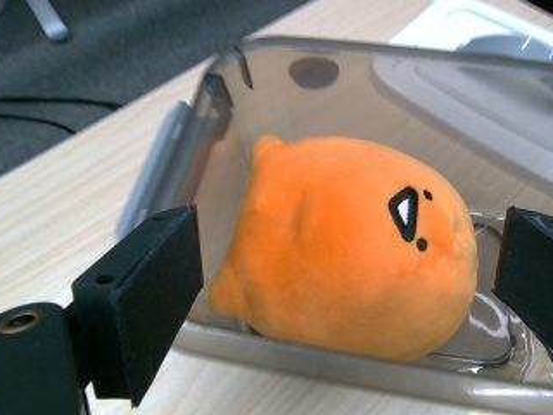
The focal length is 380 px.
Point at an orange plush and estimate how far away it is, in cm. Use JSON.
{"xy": [351, 248], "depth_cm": 16.7}
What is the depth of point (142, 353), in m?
0.07
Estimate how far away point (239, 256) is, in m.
0.19
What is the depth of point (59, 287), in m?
0.27
